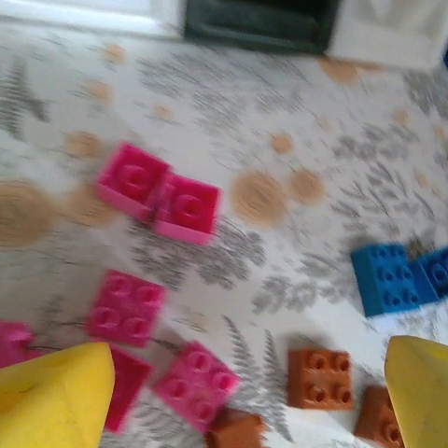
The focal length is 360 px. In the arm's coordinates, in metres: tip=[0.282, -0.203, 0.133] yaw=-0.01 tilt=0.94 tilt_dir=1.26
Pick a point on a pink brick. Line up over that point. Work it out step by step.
Pink brick: at (198, 385)
Spot straight below the gripper: (176, 373)
Gap right in the image ≈ 0.010 m
Gap up in the image ≈ -0.005 m
Image right, in the arm's axes = (cos(yaw), sin(yaw)) = (cos(-0.01), sin(-0.01)) = (1.000, -0.010)
Image up, in the arm's axes = (-sin(yaw), cos(yaw)) = (0.010, 1.000)
Move = gap right * image right + gap up * image up = 0.010 * (1.000, -0.010) + (-0.005) * (0.010, 1.000) = (0.010, -0.005) m
New position = tip + move = (0.282, -0.203) + (0.010, -0.005) = (0.292, -0.208) m
Length of the move = sqrt(0.010^2 + (-0.005)^2) = 0.011 m
Lined up already (within 0.02 m)? 0.011 < 0.02, so yes
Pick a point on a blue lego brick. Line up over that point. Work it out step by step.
Blue lego brick: at (385, 277)
Spot straight below the gripper: (176, 373)
Gap right in the image ≈ 0.133 m
Gap up in the image ≈ 0.058 m
Image right, in the arm's axes = (cos(yaw), sin(yaw)) = (cos(-0.01), sin(-0.01)) = (1.000, -0.010)
Image up, in the arm's axes = (-sin(yaw), cos(yaw)) = (0.010, 1.000)
Move = gap right * image right + gap up * image up = 0.133 * (1.000, -0.010) + 0.058 * (0.010, 1.000) = (0.134, 0.057) m
New position = tip + move = (0.282, -0.203) + (0.134, 0.057) = (0.416, -0.146) m
Length of the move = sqrt(0.134^2 + 0.057^2) = 0.146 m
Lined up already (within 0.02 m)? 0.146 >= 0.02, so no
